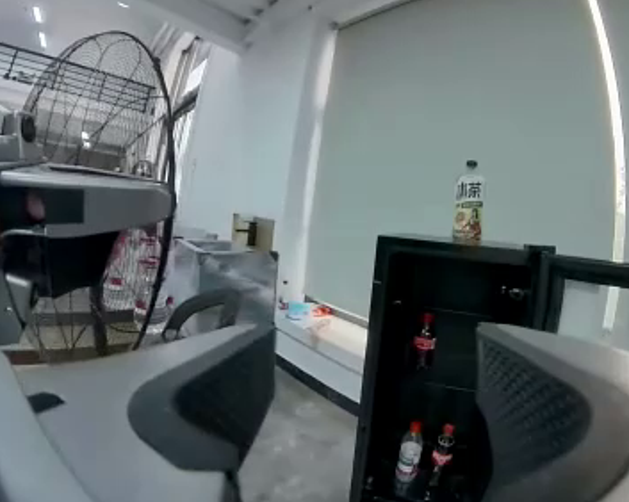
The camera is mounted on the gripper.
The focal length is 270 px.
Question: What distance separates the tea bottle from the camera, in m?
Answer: 0.67 m

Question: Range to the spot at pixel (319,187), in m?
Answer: 2.04 m

